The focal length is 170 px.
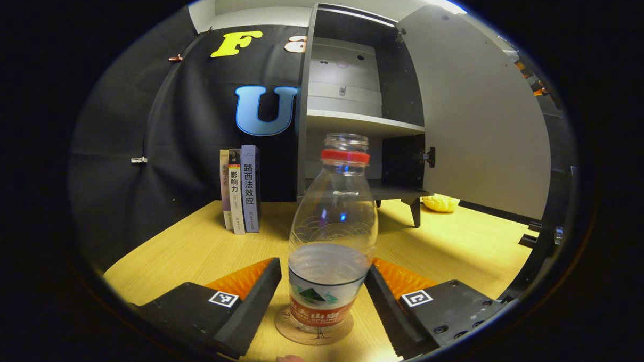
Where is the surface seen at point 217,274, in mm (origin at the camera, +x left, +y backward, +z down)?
(199, -232, 205)

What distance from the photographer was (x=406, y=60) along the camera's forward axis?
1.378 feet

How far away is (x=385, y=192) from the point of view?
0.418m

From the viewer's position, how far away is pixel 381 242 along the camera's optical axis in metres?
0.389

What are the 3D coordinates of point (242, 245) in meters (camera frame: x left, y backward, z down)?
(0.200, -0.367, 0.184)

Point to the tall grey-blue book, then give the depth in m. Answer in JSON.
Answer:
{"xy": [250, 189], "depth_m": 0.415}

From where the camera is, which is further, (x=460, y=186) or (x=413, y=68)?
(x=413, y=68)

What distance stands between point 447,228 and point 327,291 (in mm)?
538

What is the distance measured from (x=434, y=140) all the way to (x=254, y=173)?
1.600 ft

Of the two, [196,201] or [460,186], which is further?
[196,201]

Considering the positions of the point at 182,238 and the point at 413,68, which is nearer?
the point at 182,238

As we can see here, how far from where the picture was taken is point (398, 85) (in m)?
0.514

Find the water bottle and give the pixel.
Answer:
(332, 236)

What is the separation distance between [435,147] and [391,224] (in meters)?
0.298

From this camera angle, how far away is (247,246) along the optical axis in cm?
36.6

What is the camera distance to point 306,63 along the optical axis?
0.302 meters

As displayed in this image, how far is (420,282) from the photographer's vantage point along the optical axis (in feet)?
0.275

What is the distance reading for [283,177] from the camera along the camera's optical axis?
78.4cm

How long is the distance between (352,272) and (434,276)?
274 millimetres
